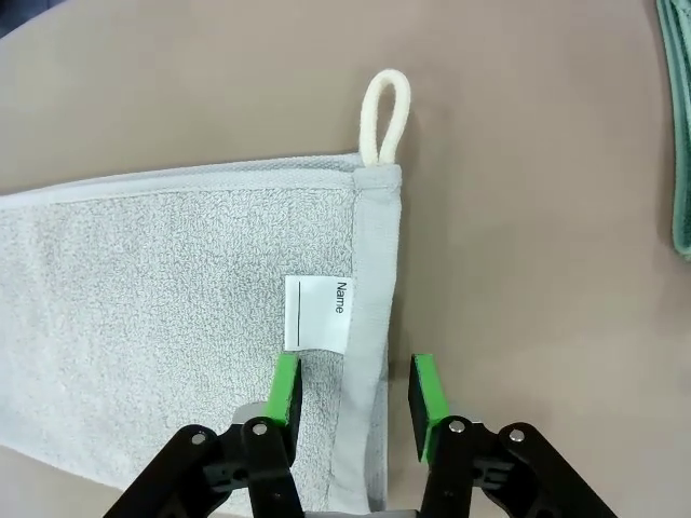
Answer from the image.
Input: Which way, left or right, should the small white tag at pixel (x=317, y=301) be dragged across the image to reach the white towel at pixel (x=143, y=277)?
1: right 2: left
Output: 2
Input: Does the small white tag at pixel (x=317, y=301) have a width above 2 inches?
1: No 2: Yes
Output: 1
